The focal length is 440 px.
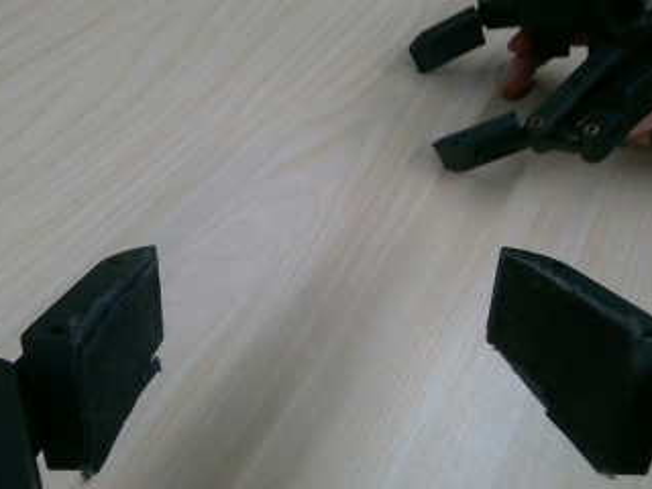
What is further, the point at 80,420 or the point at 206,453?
the point at 206,453

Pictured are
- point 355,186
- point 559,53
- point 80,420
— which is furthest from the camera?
point 559,53

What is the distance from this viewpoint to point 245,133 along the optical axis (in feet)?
0.761

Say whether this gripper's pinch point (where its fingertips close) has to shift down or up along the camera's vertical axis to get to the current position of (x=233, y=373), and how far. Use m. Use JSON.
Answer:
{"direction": "down", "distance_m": 0.044}

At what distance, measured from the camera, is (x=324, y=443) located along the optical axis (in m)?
0.168

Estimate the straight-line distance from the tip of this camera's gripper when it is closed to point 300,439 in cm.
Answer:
8.6

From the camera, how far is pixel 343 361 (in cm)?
18.5

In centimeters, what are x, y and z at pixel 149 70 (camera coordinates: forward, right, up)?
(23.9, -9.9, 9.8)

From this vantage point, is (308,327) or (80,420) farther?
(308,327)

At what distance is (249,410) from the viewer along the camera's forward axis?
16.8cm

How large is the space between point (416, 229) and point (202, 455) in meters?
0.140

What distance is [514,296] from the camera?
93 mm

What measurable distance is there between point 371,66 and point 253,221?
0.453 ft

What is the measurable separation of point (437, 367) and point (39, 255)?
0.576 ft

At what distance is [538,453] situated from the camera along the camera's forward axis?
18.5cm

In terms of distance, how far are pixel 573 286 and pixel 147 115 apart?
211mm

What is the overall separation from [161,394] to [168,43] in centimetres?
19.8

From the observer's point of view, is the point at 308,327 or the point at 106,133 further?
the point at 106,133

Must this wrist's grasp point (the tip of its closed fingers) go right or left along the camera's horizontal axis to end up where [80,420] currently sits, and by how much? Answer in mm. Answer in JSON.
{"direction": "left", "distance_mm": 36}

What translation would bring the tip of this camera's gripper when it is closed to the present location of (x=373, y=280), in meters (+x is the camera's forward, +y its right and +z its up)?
(0.092, 0.022, -0.009)

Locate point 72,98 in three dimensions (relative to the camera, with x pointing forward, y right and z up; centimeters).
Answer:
(21.9, -13.2, 7.6)

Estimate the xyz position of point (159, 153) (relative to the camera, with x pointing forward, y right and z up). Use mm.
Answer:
(214, -83, 45)

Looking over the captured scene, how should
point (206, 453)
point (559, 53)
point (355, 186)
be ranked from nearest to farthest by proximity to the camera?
1. point (206, 453)
2. point (355, 186)
3. point (559, 53)

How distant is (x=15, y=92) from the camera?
0.214 m

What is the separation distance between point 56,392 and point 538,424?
0.618 feet

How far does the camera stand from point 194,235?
0.648ft

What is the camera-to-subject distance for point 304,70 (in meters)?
0.265
